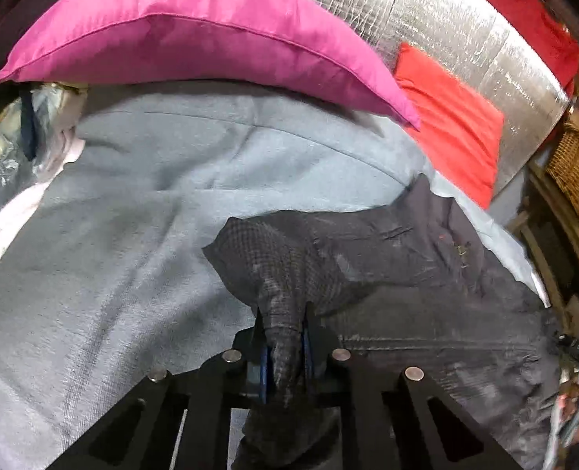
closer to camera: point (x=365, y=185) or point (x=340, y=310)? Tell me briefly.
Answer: point (x=340, y=310)
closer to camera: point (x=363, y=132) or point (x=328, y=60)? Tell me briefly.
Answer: point (x=328, y=60)
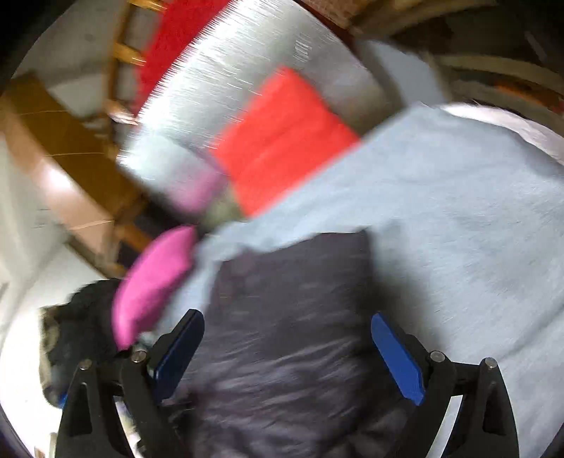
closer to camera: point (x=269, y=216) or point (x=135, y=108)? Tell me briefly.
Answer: point (x=269, y=216)
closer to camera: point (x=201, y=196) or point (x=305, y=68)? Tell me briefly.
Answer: point (x=305, y=68)
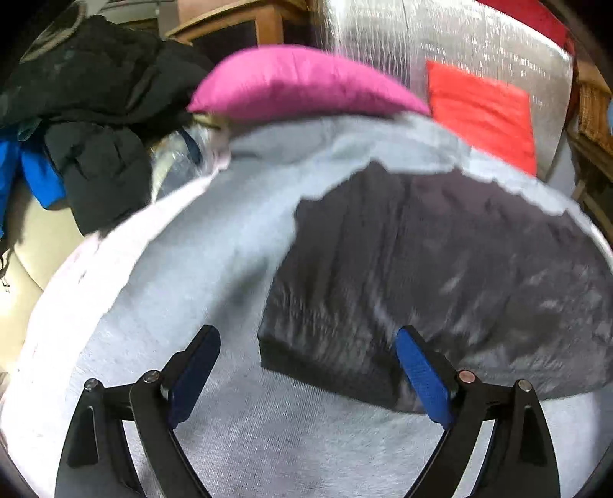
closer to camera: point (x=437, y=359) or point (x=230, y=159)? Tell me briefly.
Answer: point (x=437, y=359)
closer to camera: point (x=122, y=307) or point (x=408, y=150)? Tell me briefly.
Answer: point (x=122, y=307)
